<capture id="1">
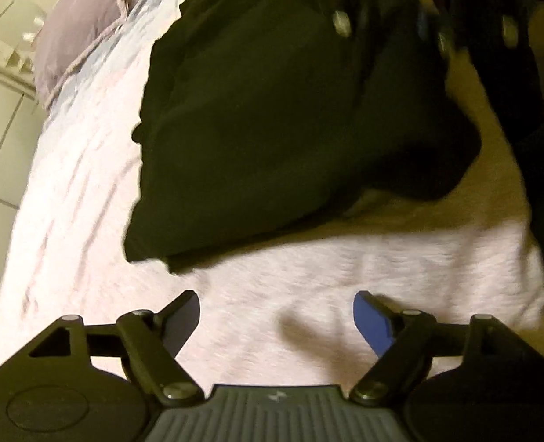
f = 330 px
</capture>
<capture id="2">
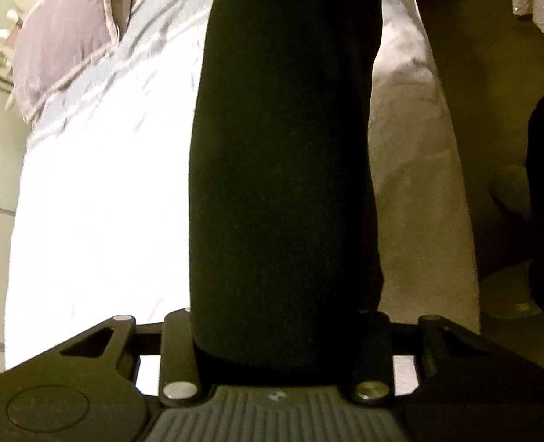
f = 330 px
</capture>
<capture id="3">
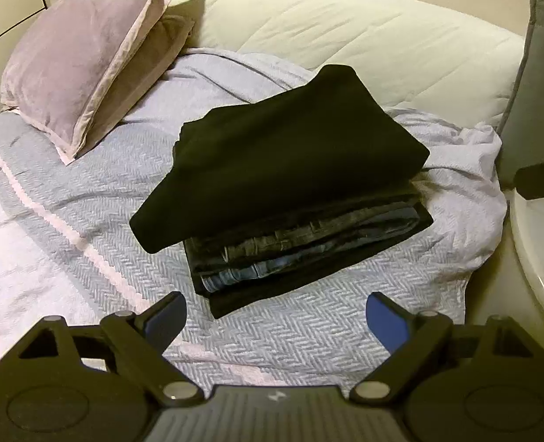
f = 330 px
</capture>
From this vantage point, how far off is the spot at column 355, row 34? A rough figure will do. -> around 57 cm
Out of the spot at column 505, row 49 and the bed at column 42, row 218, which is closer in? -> the spot at column 505, row 49
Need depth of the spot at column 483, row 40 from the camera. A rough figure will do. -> around 45 cm
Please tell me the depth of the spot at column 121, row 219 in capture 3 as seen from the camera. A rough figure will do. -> around 58 cm
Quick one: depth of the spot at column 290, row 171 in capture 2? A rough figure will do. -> around 8 cm
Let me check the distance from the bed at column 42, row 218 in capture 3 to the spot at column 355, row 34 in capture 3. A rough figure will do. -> around 76 cm
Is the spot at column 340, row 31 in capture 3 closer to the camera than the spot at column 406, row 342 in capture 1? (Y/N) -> N
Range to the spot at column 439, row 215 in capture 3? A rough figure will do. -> around 47 cm
